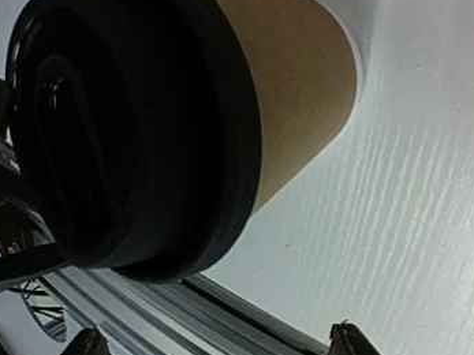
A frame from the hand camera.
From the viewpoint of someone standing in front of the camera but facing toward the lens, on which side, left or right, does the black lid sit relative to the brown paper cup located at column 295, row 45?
right

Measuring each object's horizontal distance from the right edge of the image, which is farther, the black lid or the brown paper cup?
the black lid

